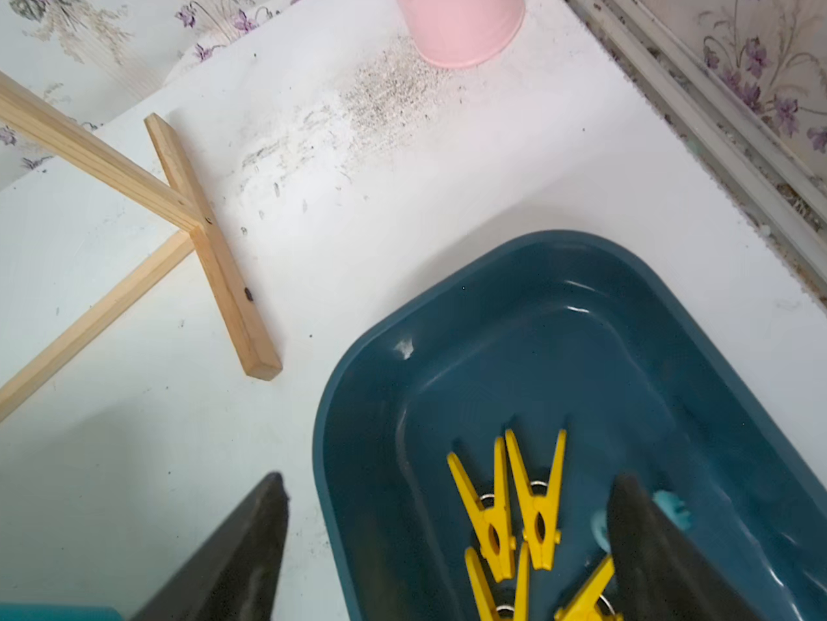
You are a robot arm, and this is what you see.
Euclidean distance to the dark blue tray seen at (557, 292) from fingertips: 5.9 inches.
